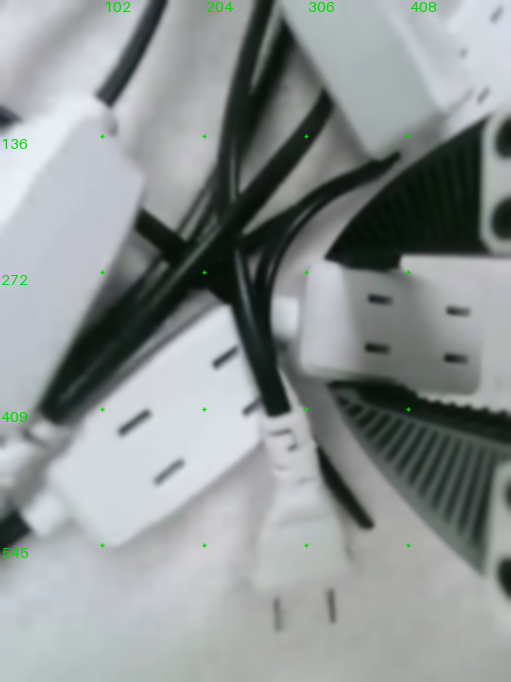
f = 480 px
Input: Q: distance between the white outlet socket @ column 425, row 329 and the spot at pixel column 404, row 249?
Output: 3.0 cm
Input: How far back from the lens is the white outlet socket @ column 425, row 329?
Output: 12.3 cm
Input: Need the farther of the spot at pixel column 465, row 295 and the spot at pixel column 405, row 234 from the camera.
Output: the spot at pixel column 465, row 295
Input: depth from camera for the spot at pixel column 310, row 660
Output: 12.6 cm
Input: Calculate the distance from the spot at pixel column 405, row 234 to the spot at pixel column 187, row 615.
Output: 9.8 cm
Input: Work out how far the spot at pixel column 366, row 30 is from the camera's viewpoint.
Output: 11.6 cm
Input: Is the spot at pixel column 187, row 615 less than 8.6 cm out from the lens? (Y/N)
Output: N
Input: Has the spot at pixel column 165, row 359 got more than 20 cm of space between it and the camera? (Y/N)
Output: N
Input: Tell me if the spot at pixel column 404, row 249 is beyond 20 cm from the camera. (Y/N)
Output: N
